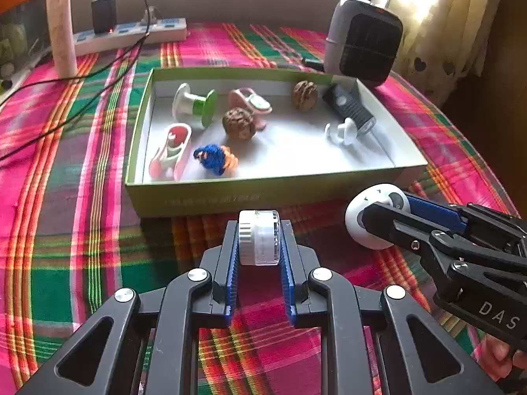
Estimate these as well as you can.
[INFO] front-most of the black grater, the green-and-white spool: green-and-white spool
[INFO] the blue-orange toy near <216, 156> distance to camera (cm): 17.0
[INFO] far object the panda toy near <359, 212> vs the small white ridged cap-like jar: panda toy
[INFO] front-most of the green box, the power strip: green box
